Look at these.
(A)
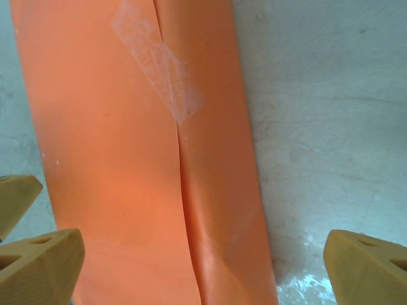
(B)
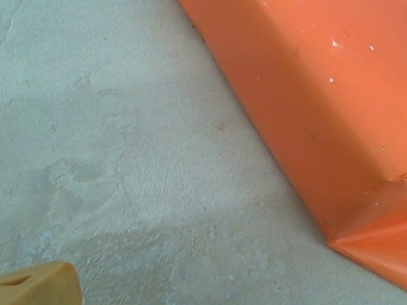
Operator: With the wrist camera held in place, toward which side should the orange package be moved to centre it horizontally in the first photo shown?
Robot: right
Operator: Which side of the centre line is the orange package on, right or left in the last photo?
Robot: right
